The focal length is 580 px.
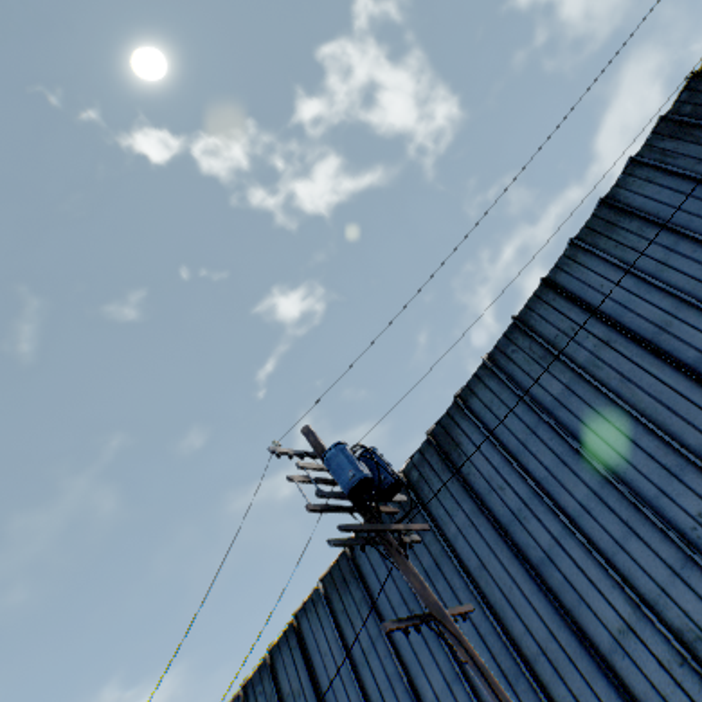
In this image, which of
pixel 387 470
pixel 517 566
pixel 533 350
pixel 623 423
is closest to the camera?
pixel 387 470

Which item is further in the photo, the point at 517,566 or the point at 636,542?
the point at 517,566

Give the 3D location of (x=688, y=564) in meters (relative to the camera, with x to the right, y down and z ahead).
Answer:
(6.64, 4.13, 11.27)

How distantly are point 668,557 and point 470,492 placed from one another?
17.0 ft

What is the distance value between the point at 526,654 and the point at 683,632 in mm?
3518

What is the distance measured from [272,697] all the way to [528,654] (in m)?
9.12

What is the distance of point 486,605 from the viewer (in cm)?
1433

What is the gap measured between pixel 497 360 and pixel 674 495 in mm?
6007

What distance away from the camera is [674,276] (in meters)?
13.2

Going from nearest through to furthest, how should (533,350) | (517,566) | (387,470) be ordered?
(387,470), (517,566), (533,350)

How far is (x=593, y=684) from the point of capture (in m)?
12.0

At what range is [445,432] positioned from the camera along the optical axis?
678 inches

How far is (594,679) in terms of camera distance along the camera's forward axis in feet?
39.4

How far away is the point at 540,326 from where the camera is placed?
15.8m

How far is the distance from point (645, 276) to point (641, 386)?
2821mm

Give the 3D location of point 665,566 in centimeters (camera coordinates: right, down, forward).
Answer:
(633, 426, 1159)

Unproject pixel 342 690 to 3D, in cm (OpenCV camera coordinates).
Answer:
(-8, 902, 1696)

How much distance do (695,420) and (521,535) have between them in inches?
195

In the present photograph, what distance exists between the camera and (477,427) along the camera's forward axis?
16364 mm

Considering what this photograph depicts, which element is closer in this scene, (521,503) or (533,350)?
(521,503)

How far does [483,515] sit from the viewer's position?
15.3 metres

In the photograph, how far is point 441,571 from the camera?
15.7m

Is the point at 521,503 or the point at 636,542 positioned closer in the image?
the point at 636,542
